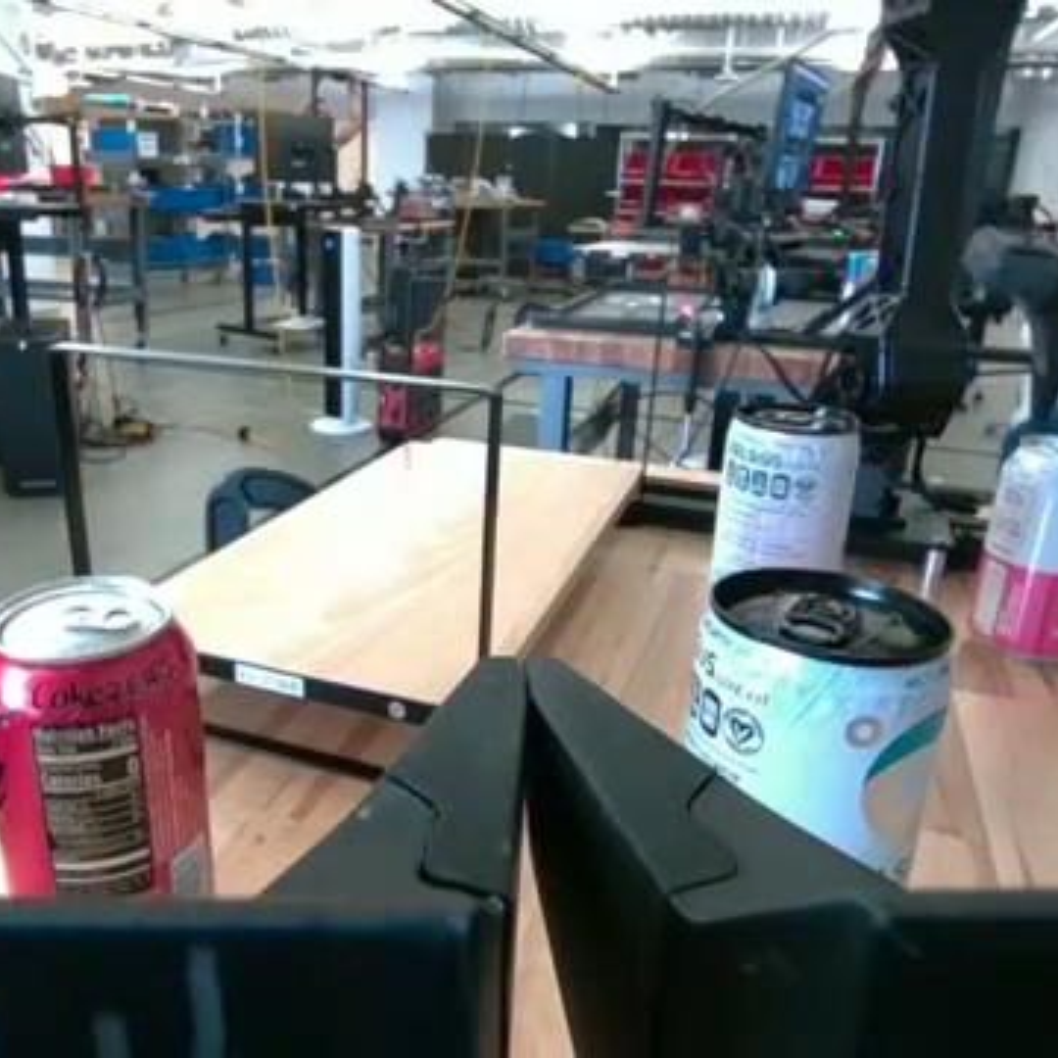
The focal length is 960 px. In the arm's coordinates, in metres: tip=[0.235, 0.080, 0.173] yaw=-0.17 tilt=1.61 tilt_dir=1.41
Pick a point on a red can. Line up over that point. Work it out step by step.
Red can: pixel (89, 709)
Spot straight below the gripper: below the image
Error right in the image ≈ -0.106 m
Error up in the image ≈ 0.138 m
Image right, in the arm's axes = (cos(yaw), sin(yaw)) = (cos(-0.17), sin(-0.17)) = (0.986, -0.169)
Image up, in the arm's axes = (-sin(yaw), cos(yaw)) = (0.169, 0.986)
Move = error right × image right + error up × image up = -0.106 × (0.986, -0.169) + 0.138 × (0.169, 0.986) = (-0.081, 0.154) m
Goal = tip + move = (0.235, 0.080) + (-0.081, 0.154) = (0.154, 0.234) m
Length of the move = √((-0.081)² + 0.154²) = 0.174 m
Lined up before the move (within 0.02 m)? 0.174 ≥ 0.02, so no
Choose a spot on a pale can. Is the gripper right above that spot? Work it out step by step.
Pale can: pixel (821, 665)
Spot straight below the gripper: below the image
Error right in the image ≈ 0.073 m
Error up in the image ≈ 0.090 m
Image right, in the arm's axes = (cos(yaw), sin(yaw)) = (cos(-0.17), sin(-0.17)) = (0.986, -0.169)
Image up, in the arm's axes = (-sin(yaw), cos(yaw)) = (0.169, 0.986)
Move = error right × image right + error up × image up = 0.073 × (0.986, -0.169) + 0.090 × (0.169, 0.986) = (0.087, 0.076) m
Goal = tip + move = (0.235, 0.080) + (0.087, 0.076) = (0.322, 0.156) m
Length of the move = √(0.087² + 0.076²) = 0.116 m
Lined up (within 0.02 m)? 0.116 ≥ 0.02, so no
